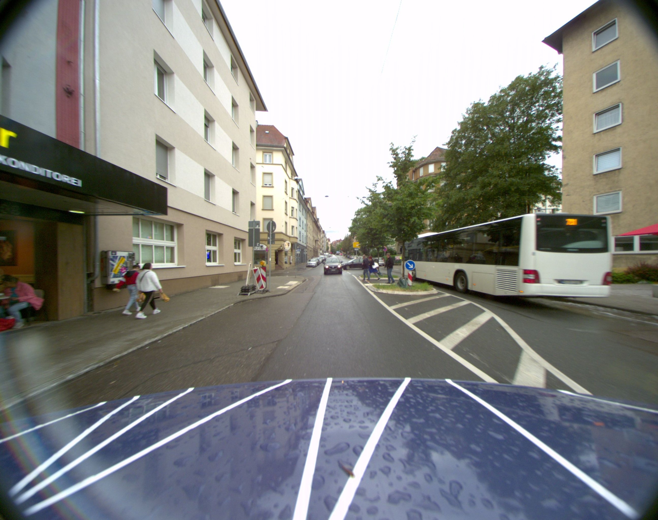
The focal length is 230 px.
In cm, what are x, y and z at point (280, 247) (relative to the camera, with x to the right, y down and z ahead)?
(-688, -201, 3200)

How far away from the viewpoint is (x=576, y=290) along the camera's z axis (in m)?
6.40

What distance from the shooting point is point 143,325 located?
6.29m

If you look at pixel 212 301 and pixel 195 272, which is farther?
pixel 195 272

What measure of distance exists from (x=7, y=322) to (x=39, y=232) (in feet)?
7.41

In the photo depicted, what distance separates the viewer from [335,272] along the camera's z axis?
2289cm

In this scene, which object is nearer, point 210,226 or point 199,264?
point 199,264

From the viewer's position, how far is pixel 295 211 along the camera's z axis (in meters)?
38.3

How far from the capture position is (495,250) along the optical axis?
830 cm

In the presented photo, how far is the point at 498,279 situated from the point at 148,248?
13435mm

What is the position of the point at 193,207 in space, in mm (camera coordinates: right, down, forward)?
(-6896, -2798, 11679)

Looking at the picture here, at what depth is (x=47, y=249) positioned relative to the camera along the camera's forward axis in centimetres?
600

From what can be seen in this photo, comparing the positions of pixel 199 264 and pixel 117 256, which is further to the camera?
pixel 199 264

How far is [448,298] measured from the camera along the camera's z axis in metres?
9.57

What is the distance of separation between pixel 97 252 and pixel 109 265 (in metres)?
0.50

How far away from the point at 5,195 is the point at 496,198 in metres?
25.7

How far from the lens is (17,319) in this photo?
17.9 feet

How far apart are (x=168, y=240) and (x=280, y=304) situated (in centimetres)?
648

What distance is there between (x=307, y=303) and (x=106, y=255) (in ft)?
21.5

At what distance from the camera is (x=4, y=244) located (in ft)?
21.2

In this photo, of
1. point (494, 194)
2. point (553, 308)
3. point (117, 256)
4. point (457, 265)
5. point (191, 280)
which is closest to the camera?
point (117, 256)

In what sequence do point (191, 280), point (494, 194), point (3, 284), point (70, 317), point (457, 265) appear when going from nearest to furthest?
point (3, 284), point (70, 317), point (457, 265), point (191, 280), point (494, 194)

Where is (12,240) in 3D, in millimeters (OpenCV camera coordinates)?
(-8899, -631, 6467)
